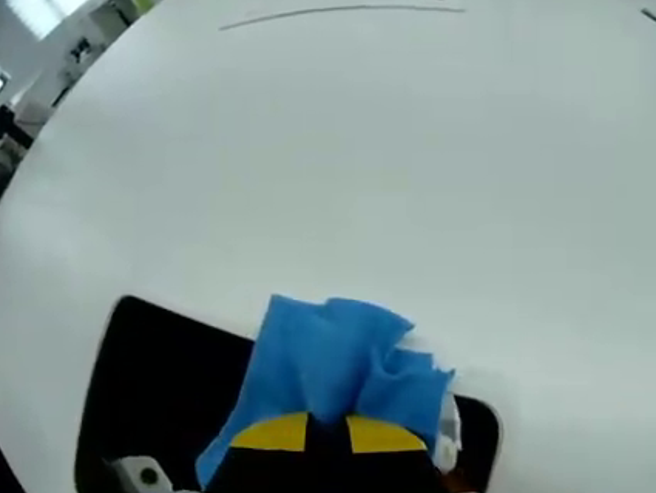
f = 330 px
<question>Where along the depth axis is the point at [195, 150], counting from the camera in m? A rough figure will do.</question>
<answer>0.23m</answer>
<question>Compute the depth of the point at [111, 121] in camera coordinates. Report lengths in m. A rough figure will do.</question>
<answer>0.31m</answer>
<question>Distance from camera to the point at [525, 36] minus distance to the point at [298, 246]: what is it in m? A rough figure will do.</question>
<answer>0.05m</answer>
